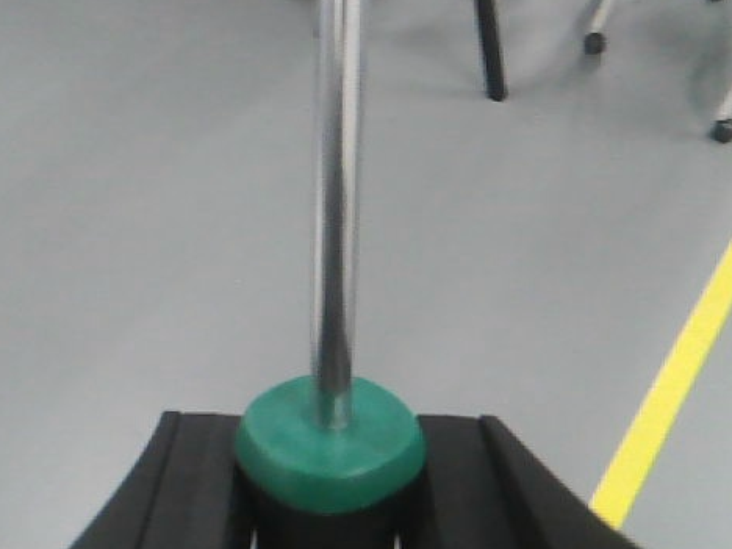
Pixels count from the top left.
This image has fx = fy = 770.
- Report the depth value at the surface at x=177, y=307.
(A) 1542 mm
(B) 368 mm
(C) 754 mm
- (A) 1542 mm
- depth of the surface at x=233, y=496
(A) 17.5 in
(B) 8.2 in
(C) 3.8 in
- (C) 3.8 in
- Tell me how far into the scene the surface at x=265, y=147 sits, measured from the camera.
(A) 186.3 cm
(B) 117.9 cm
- (A) 186.3 cm
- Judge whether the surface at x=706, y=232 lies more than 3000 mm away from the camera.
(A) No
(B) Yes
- (A) No
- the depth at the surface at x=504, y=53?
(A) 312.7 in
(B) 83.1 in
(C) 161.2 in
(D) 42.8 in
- (B) 83.1 in
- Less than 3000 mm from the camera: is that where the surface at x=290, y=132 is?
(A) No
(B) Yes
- (B) Yes
